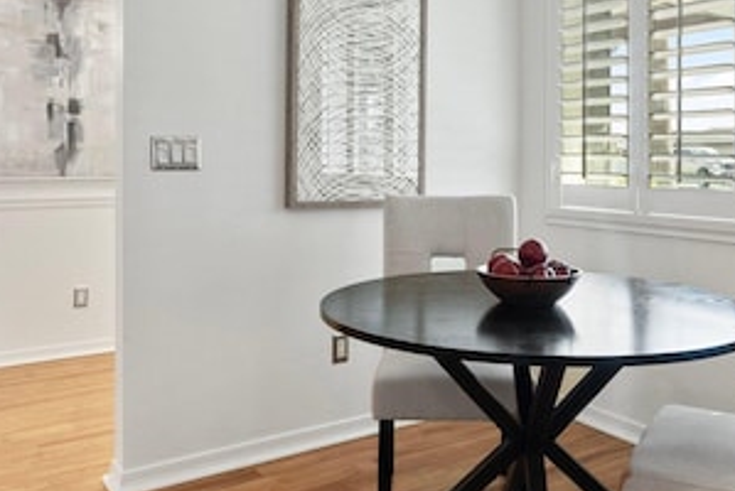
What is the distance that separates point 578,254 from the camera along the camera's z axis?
10.7 feet

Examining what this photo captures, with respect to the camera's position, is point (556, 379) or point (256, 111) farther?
point (256, 111)

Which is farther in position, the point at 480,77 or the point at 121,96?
the point at 480,77

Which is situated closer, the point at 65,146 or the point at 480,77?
the point at 480,77

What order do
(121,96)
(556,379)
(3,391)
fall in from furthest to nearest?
(3,391)
(121,96)
(556,379)

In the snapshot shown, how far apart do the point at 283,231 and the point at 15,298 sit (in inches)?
93.1

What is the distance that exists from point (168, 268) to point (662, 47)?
6.63 ft

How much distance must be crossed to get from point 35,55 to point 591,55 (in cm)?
329

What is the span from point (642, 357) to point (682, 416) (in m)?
0.47

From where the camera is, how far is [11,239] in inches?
180

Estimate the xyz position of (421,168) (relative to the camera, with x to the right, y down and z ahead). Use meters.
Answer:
(0.24, -0.35, 3.28)

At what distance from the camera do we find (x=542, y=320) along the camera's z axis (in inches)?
69.8

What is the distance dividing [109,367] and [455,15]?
2797 millimetres

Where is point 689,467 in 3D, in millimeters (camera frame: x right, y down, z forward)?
(655, 444, 1541)

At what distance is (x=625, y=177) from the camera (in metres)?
3.01

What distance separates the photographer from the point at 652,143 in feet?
9.42

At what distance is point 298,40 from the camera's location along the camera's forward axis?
2883mm

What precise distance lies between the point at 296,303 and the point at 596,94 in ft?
4.99

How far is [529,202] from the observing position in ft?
11.5

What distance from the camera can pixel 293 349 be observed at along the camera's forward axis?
3067mm

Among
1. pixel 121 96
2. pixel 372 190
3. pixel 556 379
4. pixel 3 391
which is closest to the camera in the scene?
pixel 556 379

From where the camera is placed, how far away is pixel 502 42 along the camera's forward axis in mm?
3456

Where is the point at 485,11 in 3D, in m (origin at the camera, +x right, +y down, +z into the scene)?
(0.56, -1.10, 3.39)
